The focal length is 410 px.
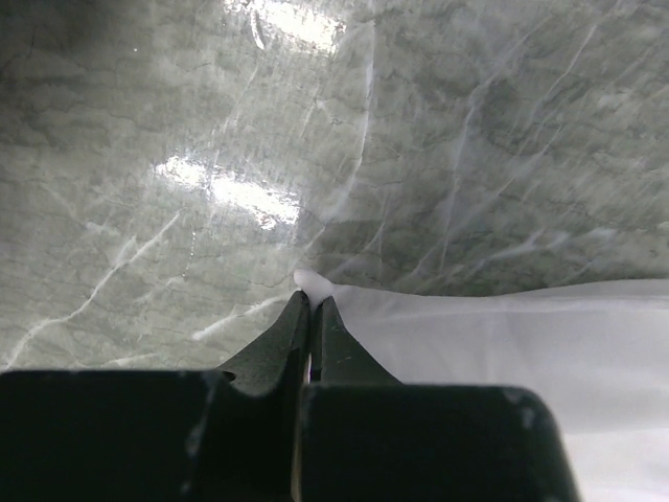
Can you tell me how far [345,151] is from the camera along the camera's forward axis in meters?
0.14

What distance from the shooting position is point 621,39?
0.12 meters

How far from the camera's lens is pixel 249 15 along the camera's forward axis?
124mm

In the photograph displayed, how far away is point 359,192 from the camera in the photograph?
14.5 cm

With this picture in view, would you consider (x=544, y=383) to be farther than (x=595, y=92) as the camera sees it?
Yes

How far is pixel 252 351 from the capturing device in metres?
0.09

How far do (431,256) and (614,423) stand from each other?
0.362ft

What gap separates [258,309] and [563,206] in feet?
0.40

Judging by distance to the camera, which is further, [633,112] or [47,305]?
[47,305]

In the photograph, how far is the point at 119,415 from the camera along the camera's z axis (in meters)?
0.03

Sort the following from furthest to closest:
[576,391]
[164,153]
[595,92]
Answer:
[576,391] > [164,153] > [595,92]

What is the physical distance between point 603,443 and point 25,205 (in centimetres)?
26.1

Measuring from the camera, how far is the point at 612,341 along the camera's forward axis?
15.6 cm

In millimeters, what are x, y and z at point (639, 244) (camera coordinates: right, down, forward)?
(108, -3, 143)

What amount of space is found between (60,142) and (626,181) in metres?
0.20

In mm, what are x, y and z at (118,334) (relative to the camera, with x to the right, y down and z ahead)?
(-96, 36, 183)

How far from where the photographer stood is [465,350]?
16.6cm

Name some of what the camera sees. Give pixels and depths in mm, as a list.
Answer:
- white t-shirt [502,335]: 161 mm
